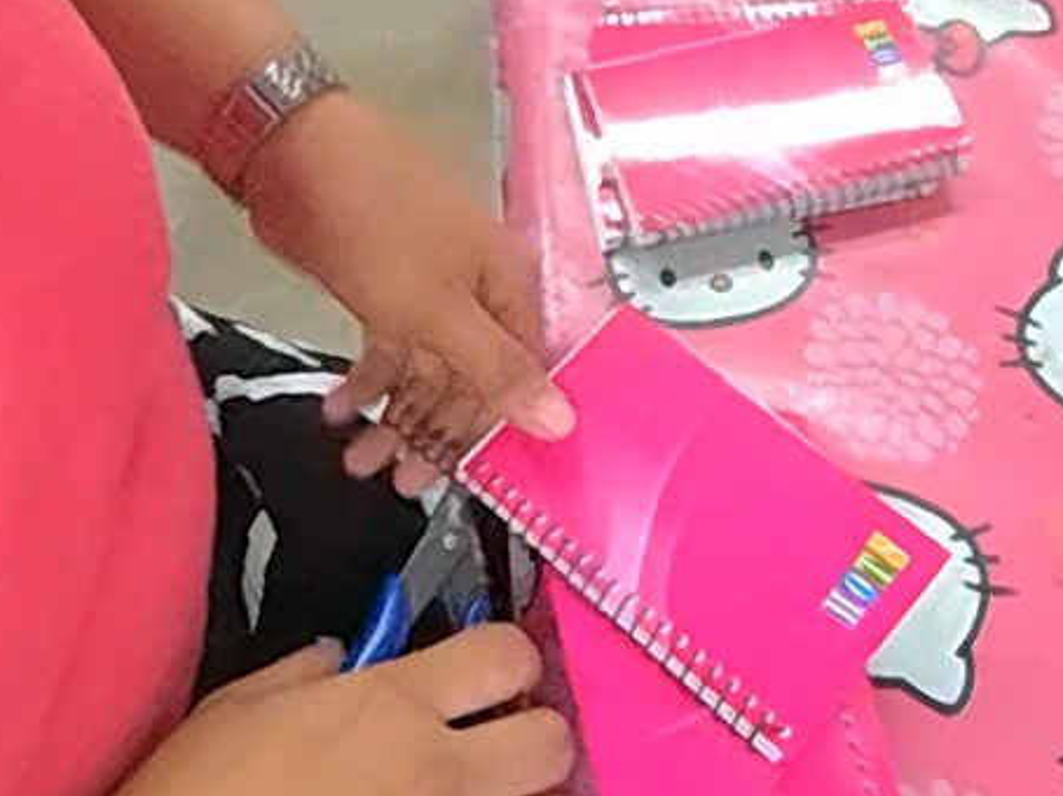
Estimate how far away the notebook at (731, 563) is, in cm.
40.6
